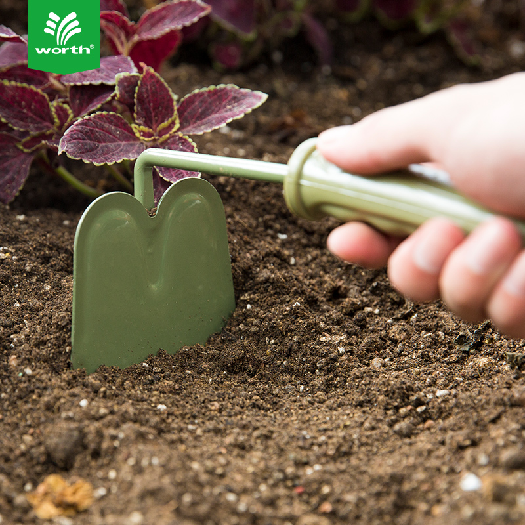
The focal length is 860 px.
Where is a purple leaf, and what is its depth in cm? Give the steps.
Pixel: (216, 107)
Edges: (179, 118), (264, 93)
Size in pixels = √((264 − 179)² + (118 − 93)²) = 89 px
Physical size ≈ 4.9 cm
Distance = focal length × physical size ÷ size in pixels = 860 × 4.9 ÷ 89 = 47.3 cm
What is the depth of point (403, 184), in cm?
35.9
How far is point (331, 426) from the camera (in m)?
0.39
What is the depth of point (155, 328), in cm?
43.4
